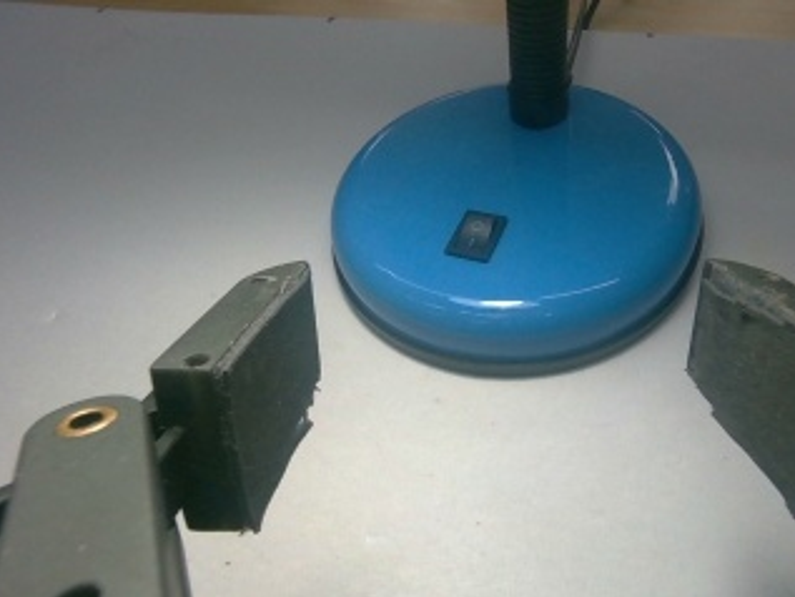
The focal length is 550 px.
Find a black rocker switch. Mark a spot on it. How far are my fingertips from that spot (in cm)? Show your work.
Where the fingertips would meet: pixel (508, 332), depth ≈ 11.2 cm
Black rocker switch: pixel (472, 244), depth ≈ 18.4 cm
Ahead = object depth − fingertip depth = 18.4 − 11.2 = 7.2 cm
Right of the fingertips ≈ -0.6 cm
Down from the fingertips ≈ -2.5 cm
Straight-line distance = √(ahead² + right² + down²) = √(7.2² + (-0.6)² + (-2.5)²) = 7.6 cm
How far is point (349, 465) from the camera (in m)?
0.168
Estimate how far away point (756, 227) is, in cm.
20.9
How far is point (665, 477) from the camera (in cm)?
15.5
